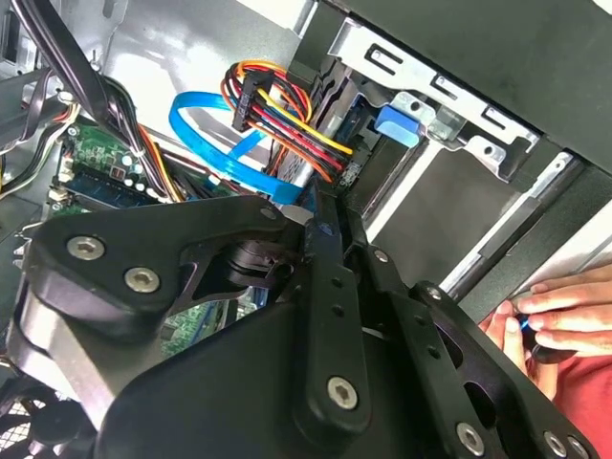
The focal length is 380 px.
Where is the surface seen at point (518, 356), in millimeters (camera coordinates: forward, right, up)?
(385, 220, -132)

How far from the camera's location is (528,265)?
0.521ft

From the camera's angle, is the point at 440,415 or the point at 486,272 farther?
the point at 486,272

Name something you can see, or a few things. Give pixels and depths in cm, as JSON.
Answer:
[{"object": "disk", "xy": [358, 128], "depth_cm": 15.0}]

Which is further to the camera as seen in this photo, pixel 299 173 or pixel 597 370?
pixel 597 370

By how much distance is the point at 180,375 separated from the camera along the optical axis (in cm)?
6.0

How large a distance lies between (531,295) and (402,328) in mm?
373

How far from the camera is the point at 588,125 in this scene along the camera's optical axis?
5.04 inches

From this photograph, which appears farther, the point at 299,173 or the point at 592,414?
the point at 592,414

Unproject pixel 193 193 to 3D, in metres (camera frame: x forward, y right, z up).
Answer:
(0.257, -0.075, 0.023)

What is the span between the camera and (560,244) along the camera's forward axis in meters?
0.153

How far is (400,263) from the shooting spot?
25.3cm

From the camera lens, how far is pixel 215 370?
0.210ft

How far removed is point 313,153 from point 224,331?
0.096 metres

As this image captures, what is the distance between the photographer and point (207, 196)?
0.260 metres

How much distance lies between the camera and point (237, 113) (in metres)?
0.149

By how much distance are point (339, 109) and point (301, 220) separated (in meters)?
0.055
